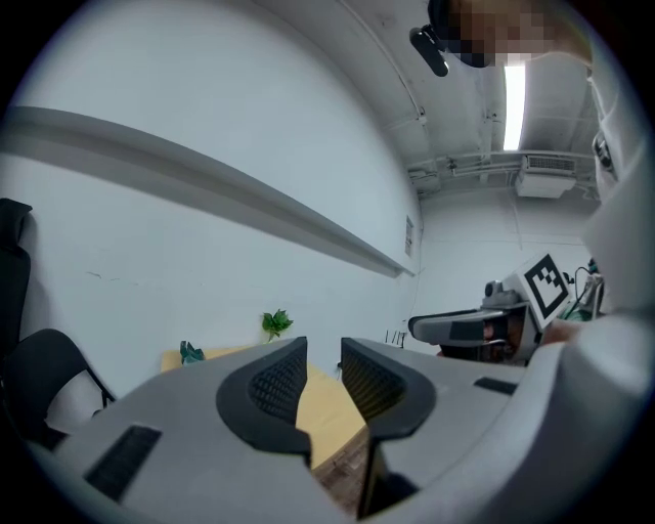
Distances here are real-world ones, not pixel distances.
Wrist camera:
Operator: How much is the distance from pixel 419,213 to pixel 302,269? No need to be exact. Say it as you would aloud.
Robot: two hundred eighty-nine centimetres
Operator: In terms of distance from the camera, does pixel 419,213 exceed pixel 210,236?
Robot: yes
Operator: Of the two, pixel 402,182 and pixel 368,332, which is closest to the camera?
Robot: pixel 368,332
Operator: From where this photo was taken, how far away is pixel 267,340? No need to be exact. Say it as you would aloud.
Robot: seventy-nine centimetres
